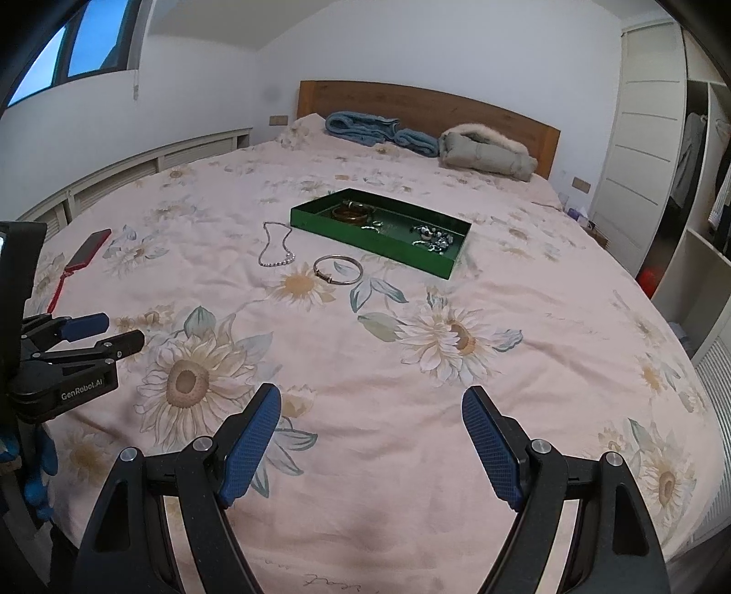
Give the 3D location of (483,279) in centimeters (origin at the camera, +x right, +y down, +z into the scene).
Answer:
(17.4, -5.0, 41.5)

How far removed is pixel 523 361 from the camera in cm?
29.0

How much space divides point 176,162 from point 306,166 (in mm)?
1081

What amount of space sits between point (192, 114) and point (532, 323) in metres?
2.053

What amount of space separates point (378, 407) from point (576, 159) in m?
2.250

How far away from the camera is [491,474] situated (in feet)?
0.255

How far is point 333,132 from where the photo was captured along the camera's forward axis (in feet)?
4.567

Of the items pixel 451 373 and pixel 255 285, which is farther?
pixel 255 285

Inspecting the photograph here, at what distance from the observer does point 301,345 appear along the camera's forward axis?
0.894 ft

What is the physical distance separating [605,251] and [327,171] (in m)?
1.071

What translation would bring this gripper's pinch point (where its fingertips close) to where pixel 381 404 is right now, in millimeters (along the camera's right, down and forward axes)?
(7, 43, 106)

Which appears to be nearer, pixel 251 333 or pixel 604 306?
pixel 251 333

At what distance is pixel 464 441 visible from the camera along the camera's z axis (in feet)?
0.701

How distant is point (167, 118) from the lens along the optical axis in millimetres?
1017

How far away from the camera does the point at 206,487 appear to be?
0.172 feet

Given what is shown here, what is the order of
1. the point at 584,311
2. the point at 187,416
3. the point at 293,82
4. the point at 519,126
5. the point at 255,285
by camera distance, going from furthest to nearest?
the point at 293,82 → the point at 519,126 → the point at 584,311 → the point at 255,285 → the point at 187,416

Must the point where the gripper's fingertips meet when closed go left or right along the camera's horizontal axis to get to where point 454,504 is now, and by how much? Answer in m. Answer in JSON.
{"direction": "right", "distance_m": 0.061}

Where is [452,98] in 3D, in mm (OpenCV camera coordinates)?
(532, -1400, 1411)

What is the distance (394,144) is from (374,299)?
4.697 feet

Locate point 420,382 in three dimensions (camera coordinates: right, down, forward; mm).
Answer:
(45, 66, 257)

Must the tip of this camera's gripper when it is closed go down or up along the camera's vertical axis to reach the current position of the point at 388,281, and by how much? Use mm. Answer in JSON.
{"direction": "up", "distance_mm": 78}

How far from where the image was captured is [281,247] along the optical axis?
421mm

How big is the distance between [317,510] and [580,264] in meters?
0.753

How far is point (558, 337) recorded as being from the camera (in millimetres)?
328

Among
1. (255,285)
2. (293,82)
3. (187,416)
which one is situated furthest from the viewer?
(293,82)

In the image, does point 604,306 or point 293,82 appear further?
point 293,82

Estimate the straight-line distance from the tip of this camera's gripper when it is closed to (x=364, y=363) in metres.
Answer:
0.138
